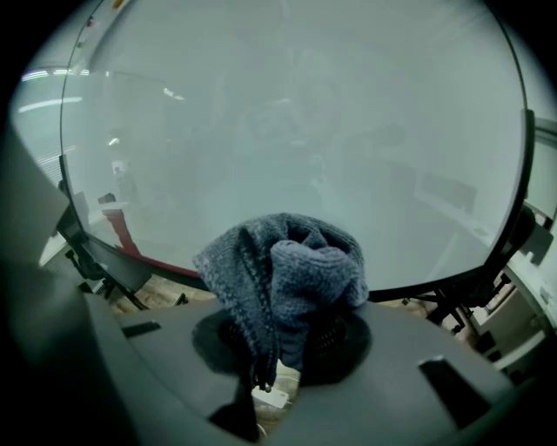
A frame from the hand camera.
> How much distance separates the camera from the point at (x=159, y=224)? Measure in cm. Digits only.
12.9
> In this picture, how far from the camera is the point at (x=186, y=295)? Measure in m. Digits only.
0.838
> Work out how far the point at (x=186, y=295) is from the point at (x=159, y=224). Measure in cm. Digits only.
110.1
